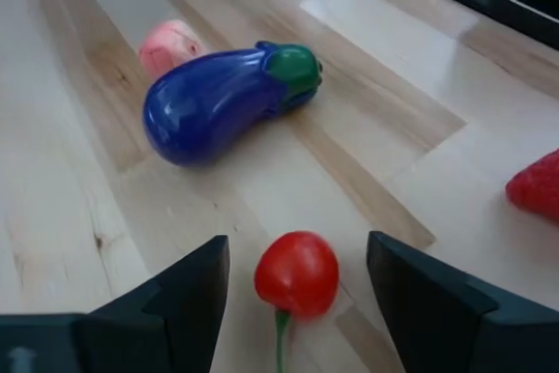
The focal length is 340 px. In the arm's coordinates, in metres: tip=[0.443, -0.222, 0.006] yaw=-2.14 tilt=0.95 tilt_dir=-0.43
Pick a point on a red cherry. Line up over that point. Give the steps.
Red cherry: at (297, 271)
Where the gripper would land: (296, 248)
Error right in the picture ≈ 0.001 m
Error up in the picture ≈ -0.011 m
Picture right, in the arm's axes = (cos(yaw), sin(yaw)) = (cos(-2.14), sin(-2.14)) = (-0.539, -0.842)
Picture up, in the arm's axes = (-sin(yaw), cos(yaw)) = (0.842, -0.539)
Move = error right × picture right + error up × picture up = 0.001 × (-0.539, -0.842) + (-0.011) × (0.842, -0.539) = (-0.010, 0.005) m
New position = tip + move = (0.443, -0.222) + (-0.010, 0.005) = (0.433, -0.217) m
Distance to move = √((-0.010)² + 0.005²) = 0.011 m
Already lined up (within 0.02 m)? 0.011 < 0.02, so yes
